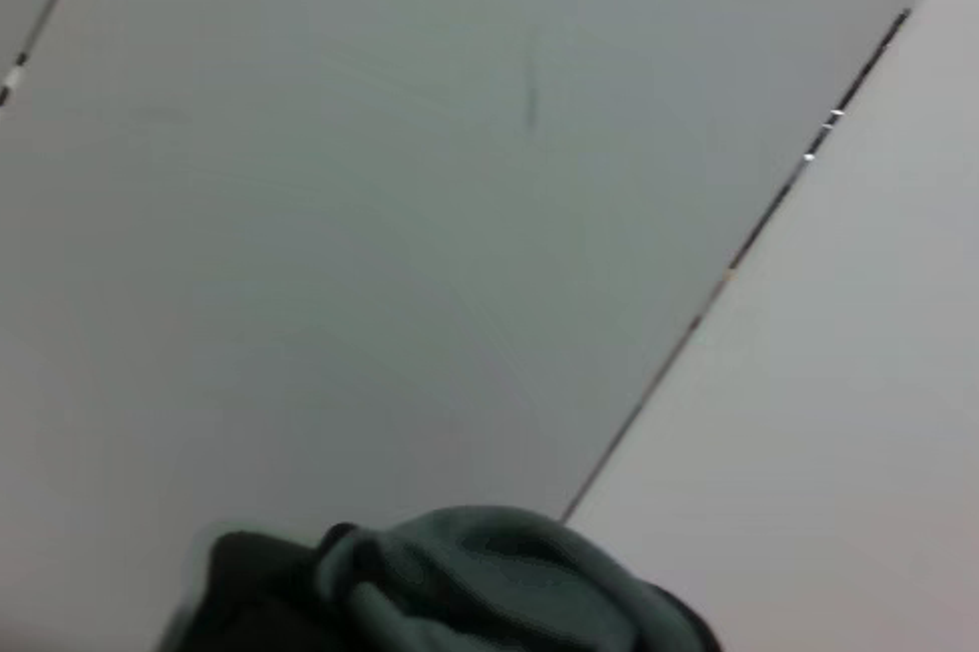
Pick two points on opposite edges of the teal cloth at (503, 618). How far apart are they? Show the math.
Real span ~ 14.3 cm
Edges: (352, 618), (687, 618)
Span in pixels = 687 - 352 = 335 px
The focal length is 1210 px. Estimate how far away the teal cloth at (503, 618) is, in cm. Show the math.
Distance = focal length * real span / span in pixels = 1210 * 14.3 / 335 = 51.7 cm
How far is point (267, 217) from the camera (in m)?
0.632
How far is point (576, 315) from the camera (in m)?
0.694
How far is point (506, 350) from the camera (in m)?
0.691
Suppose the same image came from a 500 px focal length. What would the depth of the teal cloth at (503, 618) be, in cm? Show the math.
Distance = focal length * real span / span in pixels = 500 * 14.3 / 335 = 21.3 cm
